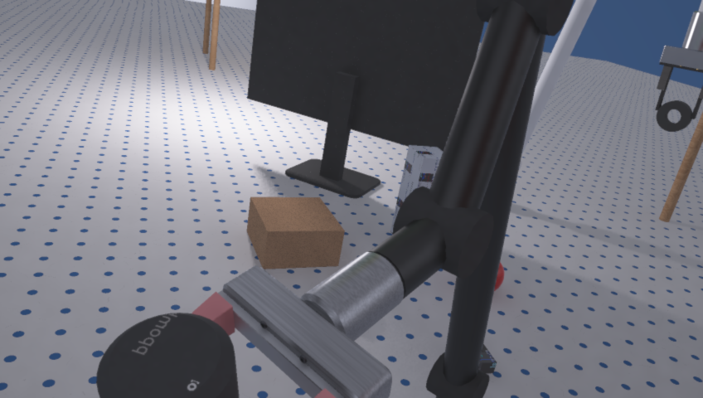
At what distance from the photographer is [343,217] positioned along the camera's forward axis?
4.234 feet

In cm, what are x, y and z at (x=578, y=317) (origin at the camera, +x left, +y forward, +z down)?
(-42.0, 105.5, 21.9)

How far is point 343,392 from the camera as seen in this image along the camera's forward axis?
302mm

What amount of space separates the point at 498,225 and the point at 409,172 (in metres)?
0.656

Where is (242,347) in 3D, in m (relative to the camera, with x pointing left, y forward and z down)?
(0.156, 0.815, 0.213)

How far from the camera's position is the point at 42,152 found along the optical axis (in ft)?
4.404

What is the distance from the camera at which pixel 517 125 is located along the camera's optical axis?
1.552 ft

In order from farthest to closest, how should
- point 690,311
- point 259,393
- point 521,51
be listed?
point 690,311 → point 259,393 → point 521,51

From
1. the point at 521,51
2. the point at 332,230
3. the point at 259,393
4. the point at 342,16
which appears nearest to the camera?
the point at 521,51

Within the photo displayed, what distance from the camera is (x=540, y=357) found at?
91.6cm

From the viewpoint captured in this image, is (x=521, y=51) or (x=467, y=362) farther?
(x=467, y=362)

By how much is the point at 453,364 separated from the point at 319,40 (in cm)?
98.3

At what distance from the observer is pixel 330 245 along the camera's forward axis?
105.3 cm

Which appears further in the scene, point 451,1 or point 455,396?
point 451,1

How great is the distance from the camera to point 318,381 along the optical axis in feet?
1.014

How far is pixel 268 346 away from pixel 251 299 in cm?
3.1

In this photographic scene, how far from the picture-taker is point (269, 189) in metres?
1.370

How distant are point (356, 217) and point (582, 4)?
0.709 metres

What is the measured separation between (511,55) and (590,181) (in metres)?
1.636

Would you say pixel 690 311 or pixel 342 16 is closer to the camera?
pixel 690 311

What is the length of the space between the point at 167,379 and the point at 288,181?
1204 millimetres

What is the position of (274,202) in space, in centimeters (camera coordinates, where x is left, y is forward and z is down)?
(15.0, 111.3, 0.7)

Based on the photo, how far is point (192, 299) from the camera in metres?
0.902
